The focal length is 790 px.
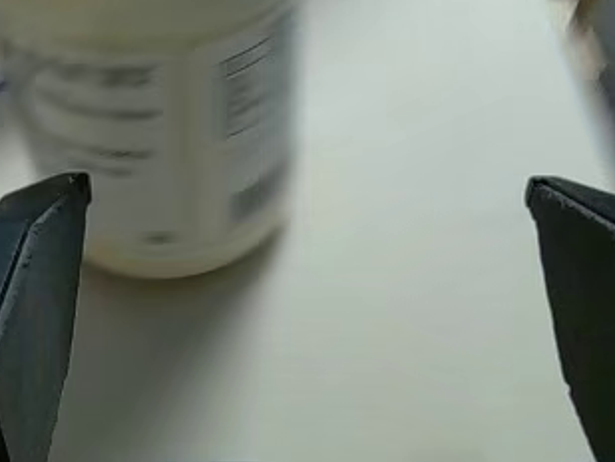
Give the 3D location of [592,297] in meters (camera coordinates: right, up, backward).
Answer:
(0.034, -0.008, -0.097)

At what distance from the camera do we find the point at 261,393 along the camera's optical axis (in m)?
0.153

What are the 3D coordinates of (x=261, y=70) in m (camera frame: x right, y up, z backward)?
(-0.008, 0.026, -0.126)

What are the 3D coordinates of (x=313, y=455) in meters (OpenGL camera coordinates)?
(0.001, -0.041, -0.147)

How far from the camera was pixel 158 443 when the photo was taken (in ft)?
0.480

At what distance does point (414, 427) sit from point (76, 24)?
95mm

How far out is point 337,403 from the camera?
153 millimetres

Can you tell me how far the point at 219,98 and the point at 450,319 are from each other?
0.234ft

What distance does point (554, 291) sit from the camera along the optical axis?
0.364ft

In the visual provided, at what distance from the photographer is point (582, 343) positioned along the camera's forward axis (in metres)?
0.100

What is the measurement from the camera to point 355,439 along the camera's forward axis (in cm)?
14.9

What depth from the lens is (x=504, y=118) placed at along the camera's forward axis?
206 mm

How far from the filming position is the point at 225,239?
0.510 ft

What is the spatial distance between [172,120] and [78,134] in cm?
1.6

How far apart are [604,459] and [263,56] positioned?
74 millimetres

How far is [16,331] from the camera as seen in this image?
0.074 m
